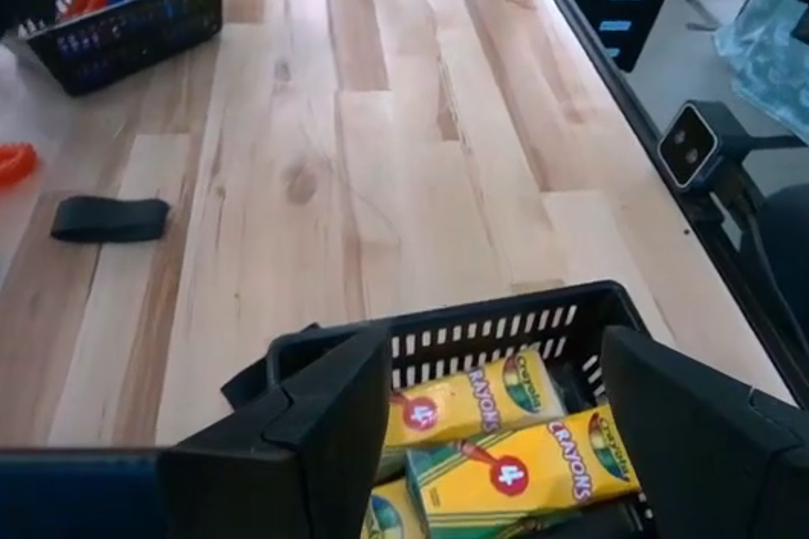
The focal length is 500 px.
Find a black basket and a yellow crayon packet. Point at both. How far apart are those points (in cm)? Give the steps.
Black basket: at (90, 49), depth ≈ 33.1 cm
Yellow crayon packet: at (505, 480), depth ≈ 18.6 cm
Offset in the image plane ≈ 34.8 cm
Depth offset = 33.1 − 18.6 = 14.5 cm
Total distance = √(offset in the image plane² + depth offset²) = √(34.8² + 14.5²) = 37.7 cm
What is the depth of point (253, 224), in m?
0.30
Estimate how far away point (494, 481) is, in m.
0.18
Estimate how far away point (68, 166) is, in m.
0.31
